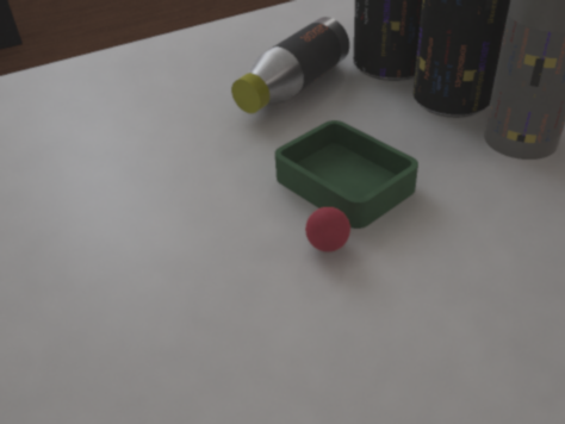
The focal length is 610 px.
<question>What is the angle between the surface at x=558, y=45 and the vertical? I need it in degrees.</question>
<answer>0</answer>
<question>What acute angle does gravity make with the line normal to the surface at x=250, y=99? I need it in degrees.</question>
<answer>90</answer>
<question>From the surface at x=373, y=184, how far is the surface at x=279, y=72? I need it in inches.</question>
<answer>5.3</answer>
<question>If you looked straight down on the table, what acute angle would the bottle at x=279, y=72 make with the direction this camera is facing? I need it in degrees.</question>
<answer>39</answer>
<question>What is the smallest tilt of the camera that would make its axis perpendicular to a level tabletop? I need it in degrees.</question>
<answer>50</answer>
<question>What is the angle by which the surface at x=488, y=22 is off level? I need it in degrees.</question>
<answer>90</answer>
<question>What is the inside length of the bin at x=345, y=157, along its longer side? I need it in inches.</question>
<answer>3.0</answer>
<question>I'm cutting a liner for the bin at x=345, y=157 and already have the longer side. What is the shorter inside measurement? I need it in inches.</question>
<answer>2.3</answer>
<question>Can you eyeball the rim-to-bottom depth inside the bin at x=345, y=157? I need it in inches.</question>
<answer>0.7</answer>
